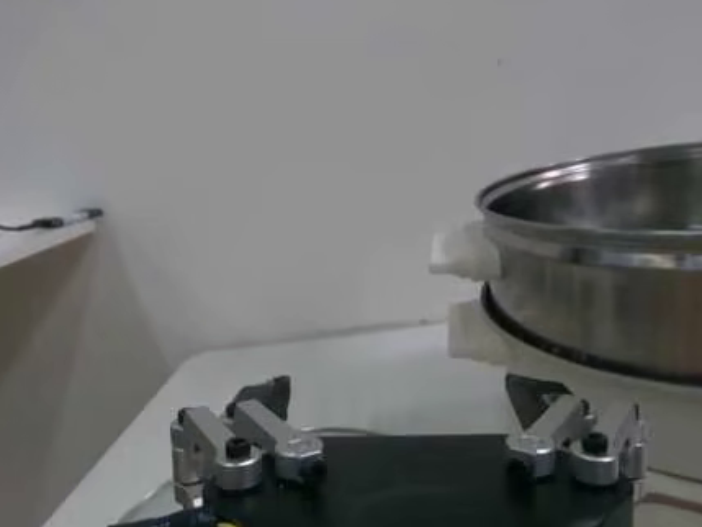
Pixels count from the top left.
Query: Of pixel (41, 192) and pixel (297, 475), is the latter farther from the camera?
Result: nope
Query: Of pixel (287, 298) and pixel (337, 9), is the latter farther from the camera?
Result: nope
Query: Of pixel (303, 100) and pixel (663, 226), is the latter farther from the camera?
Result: nope
